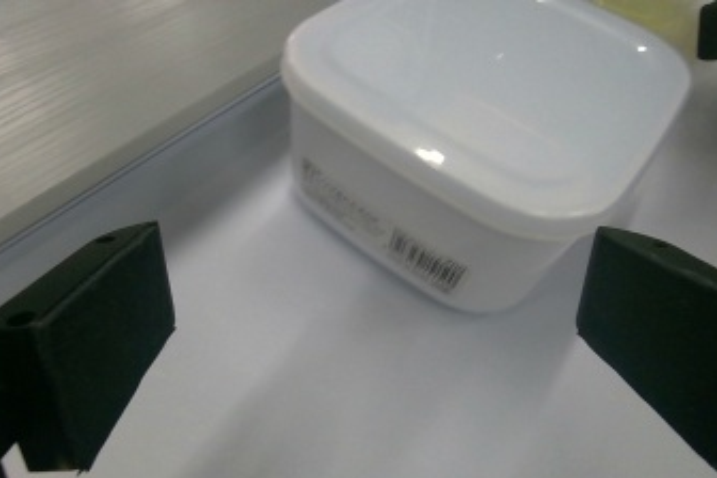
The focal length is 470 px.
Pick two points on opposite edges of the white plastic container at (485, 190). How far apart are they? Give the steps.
True size ~ 11.1 cm
Edges: (293, 155), (649, 155)
Size in pixels = 649 - 293 = 356 px
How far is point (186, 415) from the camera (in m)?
0.139
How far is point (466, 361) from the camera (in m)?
0.160
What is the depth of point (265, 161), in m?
0.204
